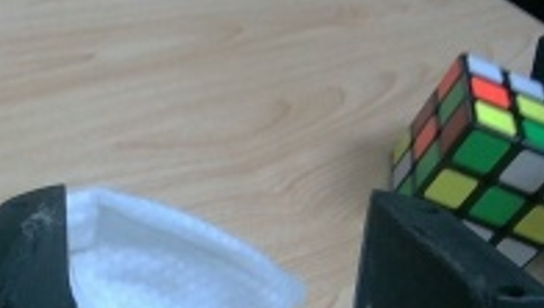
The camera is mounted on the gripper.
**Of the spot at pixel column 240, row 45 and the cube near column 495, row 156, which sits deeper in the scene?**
spot at pixel column 240, row 45

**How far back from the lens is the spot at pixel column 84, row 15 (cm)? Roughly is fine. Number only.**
30

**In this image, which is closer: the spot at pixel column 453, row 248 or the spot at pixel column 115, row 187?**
spot at pixel column 453, row 248

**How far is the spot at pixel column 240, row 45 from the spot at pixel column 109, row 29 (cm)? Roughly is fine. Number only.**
7

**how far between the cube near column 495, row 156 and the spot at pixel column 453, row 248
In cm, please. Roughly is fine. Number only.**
16

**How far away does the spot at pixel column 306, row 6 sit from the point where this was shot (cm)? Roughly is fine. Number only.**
40

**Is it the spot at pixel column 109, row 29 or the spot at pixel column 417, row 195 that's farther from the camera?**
spot at pixel column 109, row 29

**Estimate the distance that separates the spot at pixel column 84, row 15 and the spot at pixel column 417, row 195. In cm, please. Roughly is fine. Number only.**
18

